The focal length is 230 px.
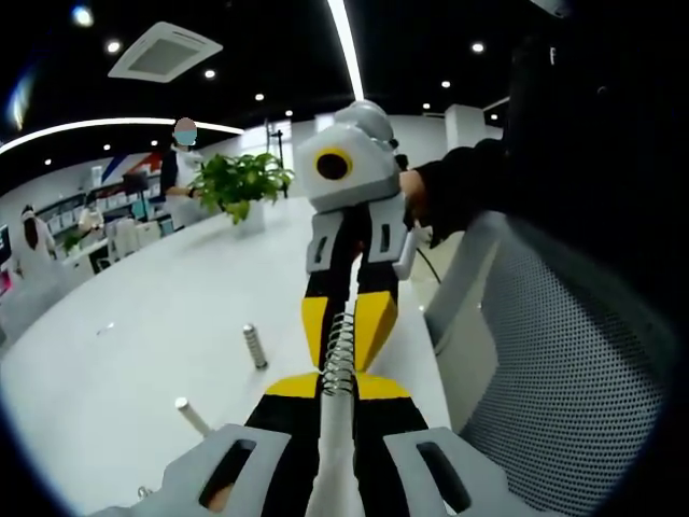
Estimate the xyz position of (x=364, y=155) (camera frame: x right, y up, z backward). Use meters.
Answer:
(0.017, 0.080, -0.150)

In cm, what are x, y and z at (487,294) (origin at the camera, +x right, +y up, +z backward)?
(16.3, -3.1, -21.6)

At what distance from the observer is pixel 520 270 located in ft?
0.56

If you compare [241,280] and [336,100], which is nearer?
[241,280]

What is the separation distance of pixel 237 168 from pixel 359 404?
83.4 cm

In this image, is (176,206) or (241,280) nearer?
(241,280)

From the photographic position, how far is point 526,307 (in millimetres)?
153

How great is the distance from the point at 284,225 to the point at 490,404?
0.91m

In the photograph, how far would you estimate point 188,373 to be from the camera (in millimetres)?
209

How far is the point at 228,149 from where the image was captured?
186.38 inches

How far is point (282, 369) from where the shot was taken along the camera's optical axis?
227 millimetres

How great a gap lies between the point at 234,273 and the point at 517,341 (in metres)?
0.53

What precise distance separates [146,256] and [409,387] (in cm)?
104.8

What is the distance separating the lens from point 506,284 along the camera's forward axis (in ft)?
0.62

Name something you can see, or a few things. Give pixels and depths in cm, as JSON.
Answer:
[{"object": "spring", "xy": [341, 347], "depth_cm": 12.9}]

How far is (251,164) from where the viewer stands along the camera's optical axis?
27.93 inches

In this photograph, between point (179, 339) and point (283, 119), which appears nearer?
point (179, 339)

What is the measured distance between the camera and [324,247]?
17.9 cm
